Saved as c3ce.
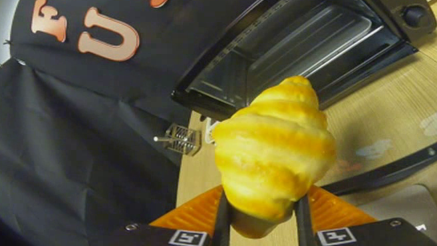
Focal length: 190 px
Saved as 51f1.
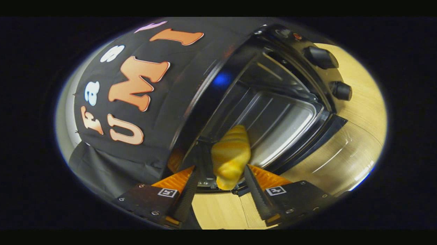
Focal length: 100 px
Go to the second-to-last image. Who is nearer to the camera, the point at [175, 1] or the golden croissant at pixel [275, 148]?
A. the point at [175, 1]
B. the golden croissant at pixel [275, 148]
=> B
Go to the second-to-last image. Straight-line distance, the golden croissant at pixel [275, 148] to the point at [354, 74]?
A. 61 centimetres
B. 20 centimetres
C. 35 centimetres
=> B
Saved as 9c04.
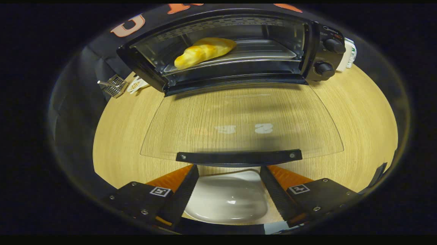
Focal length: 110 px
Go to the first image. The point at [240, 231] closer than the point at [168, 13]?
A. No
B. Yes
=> B
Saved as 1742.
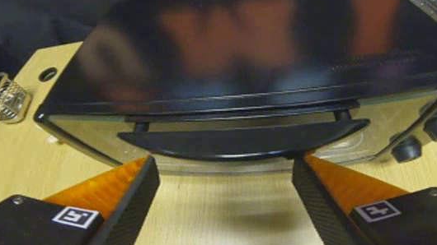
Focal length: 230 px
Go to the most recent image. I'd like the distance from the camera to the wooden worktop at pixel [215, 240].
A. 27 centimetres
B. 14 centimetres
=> A
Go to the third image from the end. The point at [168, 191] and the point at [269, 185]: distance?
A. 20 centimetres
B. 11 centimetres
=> B
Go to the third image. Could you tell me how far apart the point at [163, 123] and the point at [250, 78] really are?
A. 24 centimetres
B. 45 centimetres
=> A
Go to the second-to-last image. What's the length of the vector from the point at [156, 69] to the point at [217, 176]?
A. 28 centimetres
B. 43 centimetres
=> A
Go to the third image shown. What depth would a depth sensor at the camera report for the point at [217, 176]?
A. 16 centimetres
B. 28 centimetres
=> A
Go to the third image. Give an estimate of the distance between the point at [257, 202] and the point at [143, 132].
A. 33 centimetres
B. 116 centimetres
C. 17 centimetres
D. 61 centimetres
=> A
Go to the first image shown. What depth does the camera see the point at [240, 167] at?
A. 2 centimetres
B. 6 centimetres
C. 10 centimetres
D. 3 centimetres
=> C
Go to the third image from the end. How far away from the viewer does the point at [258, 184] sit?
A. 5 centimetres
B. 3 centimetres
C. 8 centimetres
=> C
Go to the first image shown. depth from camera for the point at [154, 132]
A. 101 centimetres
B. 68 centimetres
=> A
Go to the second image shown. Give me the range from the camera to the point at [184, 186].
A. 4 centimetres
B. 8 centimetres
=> B
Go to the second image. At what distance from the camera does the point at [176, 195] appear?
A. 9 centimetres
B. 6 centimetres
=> B
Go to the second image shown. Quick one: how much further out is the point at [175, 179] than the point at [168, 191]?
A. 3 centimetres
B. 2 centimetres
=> A
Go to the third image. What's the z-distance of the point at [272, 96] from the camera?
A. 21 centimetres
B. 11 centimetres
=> A
